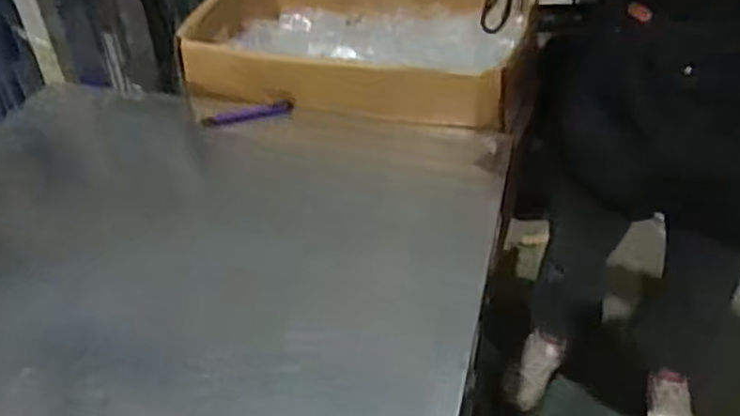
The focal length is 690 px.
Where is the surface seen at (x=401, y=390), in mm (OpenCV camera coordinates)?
(31, 179, 684)

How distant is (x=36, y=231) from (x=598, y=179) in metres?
0.949

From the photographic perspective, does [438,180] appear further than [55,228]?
Yes

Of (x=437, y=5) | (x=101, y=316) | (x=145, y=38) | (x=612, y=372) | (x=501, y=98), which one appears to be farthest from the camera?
(x=145, y=38)

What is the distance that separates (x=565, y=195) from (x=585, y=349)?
0.482m

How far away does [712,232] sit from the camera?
3.972 ft

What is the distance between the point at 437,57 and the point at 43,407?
32.24 inches

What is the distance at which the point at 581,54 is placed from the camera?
1.183 m

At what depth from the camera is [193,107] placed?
1215 mm

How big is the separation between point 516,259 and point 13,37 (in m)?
1.410

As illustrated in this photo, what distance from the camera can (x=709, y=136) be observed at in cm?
109.4

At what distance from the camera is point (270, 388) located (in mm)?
685

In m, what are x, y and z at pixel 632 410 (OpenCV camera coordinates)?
(0.616, 0.475, 1.638)

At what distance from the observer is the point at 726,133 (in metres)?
1.075

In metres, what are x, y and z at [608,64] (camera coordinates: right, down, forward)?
(0.400, -0.242, 1.159)

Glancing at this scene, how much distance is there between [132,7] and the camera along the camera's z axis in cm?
175.1

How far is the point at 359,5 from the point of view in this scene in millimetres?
1377

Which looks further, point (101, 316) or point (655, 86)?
point (655, 86)

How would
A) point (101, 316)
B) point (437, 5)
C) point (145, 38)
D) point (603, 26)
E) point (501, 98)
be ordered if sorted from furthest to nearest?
point (145, 38)
point (437, 5)
point (603, 26)
point (501, 98)
point (101, 316)

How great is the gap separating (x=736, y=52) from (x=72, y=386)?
38.88 inches

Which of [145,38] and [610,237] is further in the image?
[145,38]

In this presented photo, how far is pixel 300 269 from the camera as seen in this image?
1.100 m

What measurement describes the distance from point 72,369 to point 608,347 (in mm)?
1274
